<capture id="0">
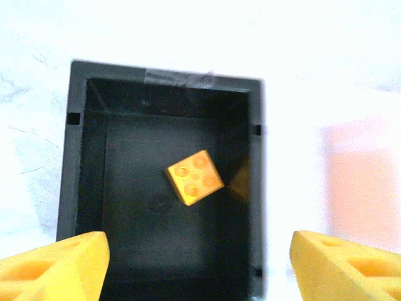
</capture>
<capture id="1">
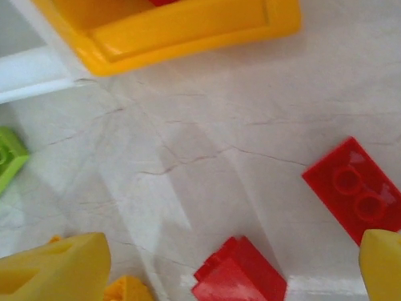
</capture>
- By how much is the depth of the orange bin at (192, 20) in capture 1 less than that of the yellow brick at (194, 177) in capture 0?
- 32 mm
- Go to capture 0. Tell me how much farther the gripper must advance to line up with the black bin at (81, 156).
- Approximately 56 mm
